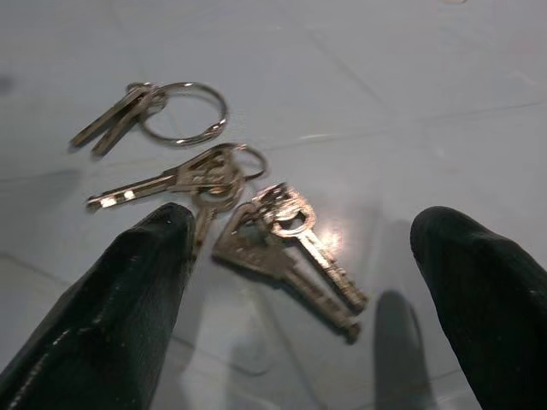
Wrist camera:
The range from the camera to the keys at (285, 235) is 122 mm.
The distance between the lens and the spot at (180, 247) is 88 mm.
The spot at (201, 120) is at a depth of 161 mm.
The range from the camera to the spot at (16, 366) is 52 mm.
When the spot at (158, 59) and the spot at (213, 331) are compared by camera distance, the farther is the spot at (158, 59).
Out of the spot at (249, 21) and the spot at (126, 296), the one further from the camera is the spot at (249, 21).
